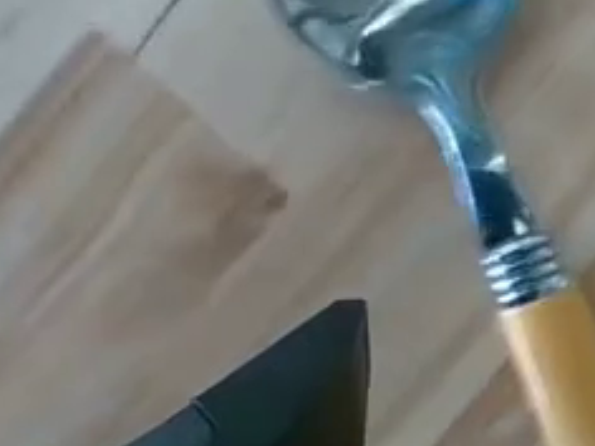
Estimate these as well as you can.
Prompt: How far do you reckon the surface at (195,69) is from the surface at (207,268)?
[a] 8 cm [b] 5 cm [c] 13 cm [d] 3 cm
Response: d

Prompt: What's the depth to the surface at (207,268)?
[a] 14 cm [b] 23 cm [c] 60 cm [d] 37 cm
Response: a

Prompt: How far does the surface at (139,288) sit from the surface at (296,76)?
[a] 7 cm [b] 4 cm [c] 10 cm
Response: b

Prompt: Tell me if the surface at (283,44) is nearer to the camera than 7.9 cm.
[a] Yes [b] No
Response: b

